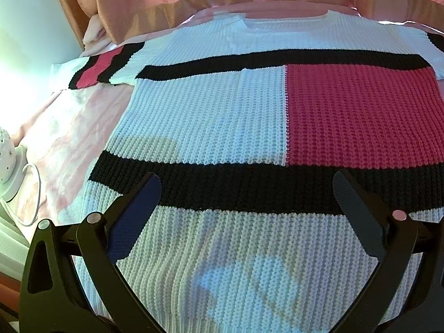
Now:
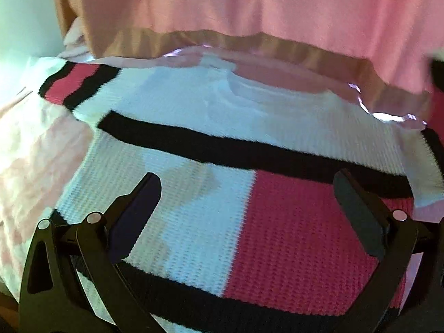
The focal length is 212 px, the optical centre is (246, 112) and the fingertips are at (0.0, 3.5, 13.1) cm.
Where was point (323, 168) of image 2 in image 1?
[342, 55]
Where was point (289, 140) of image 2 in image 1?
[307, 44]
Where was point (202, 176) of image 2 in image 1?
[241, 78]
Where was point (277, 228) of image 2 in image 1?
[319, 96]
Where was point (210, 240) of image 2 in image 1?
[261, 117]
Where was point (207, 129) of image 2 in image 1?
[235, 52]
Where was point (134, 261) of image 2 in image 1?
[192, 159]
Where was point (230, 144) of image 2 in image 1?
[258, 55]
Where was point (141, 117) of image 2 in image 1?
[175, 62]
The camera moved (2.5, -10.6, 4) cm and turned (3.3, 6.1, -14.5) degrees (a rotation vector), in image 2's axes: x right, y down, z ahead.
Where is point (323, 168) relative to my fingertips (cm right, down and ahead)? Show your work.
Match in image 1: (342, 55)
Lens distortion: too large to triangulate
Estimated depth ≈ 25.8 cm
Right of the camera ≈ 10.1 cm
Down from the camera ≈ 7.2 cm
Offset = (right, down, depth) − fingertips = (10.1, 7.2, 25.8) − (0.0, 3.5, 13.1) = (10.1, 3.7, 12.7) cm
Would closing now pinch that exact spot? no
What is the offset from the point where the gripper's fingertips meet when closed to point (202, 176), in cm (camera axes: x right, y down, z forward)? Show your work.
Match in image 1: (241, 78)
Lens distortion: small
With the camera's turn undone = (241, 78) rotated by (-3.3, -6.1, 14.5) degrees = (226, 87)
Disparity in y = 87 − 176 = -89 px
Pixels from centre = 87 − 112 = -25 px
Depth = (focal length × move down − pixels from centre × move ahead) ÷ disparity = (212 × (-10.6) − (-25) × 4) ÷ (-89) = (-2247.2 − (-100)) ÷ (-89) = -2147.2 ÷ (-89) = 24.1 cm
Right of the camera ≈ -5.2 cm
Down from the camera ≈ 7.6 cm
Offset = (right, down, depth) − fingertips = (-5.2, 7.6, 24.1) − (0.0, 3.5, 13.1) = (-5.2, 4.1, 11.0) cm
Would closing now pinch that exact spot? no
